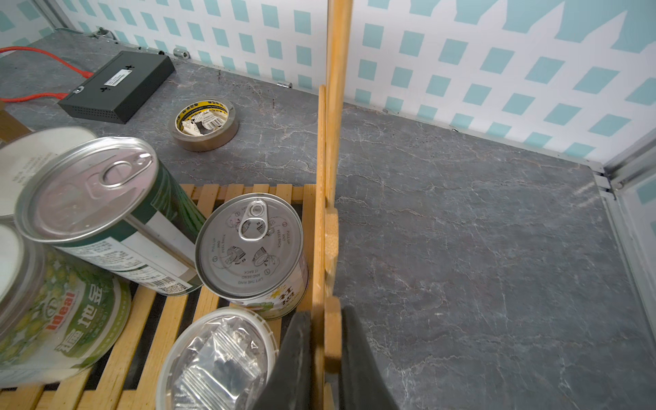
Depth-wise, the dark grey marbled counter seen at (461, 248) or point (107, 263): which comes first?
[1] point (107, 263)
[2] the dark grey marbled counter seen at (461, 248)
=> [1] point (107, 263)
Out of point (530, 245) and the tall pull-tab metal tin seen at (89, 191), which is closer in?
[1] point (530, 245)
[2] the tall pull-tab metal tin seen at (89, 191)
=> [2] the tall pull-tab metal tin seen at (89, 191)
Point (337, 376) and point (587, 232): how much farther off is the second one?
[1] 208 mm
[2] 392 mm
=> [1] 208 mm
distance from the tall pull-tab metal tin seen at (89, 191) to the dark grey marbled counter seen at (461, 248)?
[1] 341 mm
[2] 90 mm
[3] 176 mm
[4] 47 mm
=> [1] 341 mm
